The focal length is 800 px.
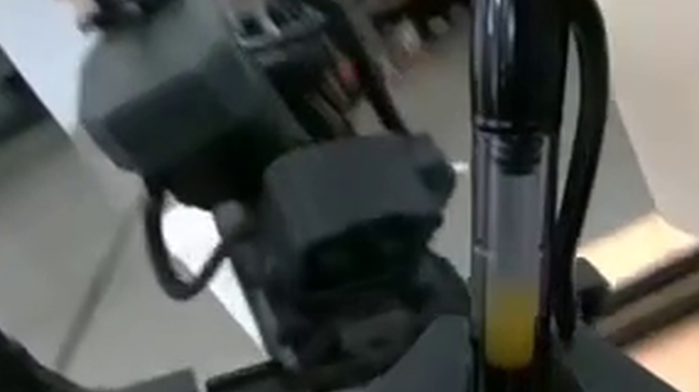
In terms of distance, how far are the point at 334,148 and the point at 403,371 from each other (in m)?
0.170

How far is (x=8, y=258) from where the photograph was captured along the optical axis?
5.127 metres

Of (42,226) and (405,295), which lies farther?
(42,226)

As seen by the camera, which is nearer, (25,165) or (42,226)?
(42,226)

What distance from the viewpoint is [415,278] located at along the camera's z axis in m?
0.271

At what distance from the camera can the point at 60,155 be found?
5.896 m

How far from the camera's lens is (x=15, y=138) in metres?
5.659

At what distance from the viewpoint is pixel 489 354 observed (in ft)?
0.312

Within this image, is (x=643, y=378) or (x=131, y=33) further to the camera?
(x=131, y=33)

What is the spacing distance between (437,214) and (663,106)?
12.99 inches

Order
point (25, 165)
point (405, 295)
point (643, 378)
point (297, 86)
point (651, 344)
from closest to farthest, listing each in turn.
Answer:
point (643, 378) → point (405, 295) → point (297, 86) → point (651, 344) → point (25, 165)

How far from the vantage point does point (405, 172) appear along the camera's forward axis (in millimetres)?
250

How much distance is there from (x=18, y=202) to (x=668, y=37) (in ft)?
18.525

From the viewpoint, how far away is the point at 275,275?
265mm

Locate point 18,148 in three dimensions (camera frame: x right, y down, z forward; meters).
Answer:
(-2.286, -0.329, 5.743)

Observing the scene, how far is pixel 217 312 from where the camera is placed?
3.136m

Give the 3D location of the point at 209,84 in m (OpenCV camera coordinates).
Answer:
(-0.045, -0.036, 0.264)

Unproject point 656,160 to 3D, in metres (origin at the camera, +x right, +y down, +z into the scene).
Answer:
(0.221, -0.026, 0.554)

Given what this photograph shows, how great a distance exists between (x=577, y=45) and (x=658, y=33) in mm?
427

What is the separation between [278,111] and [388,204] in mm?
72

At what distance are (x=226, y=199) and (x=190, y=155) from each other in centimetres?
2.7

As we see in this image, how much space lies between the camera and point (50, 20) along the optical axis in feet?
17.614

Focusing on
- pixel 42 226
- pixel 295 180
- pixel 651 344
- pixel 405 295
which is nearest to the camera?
pixel 295 180
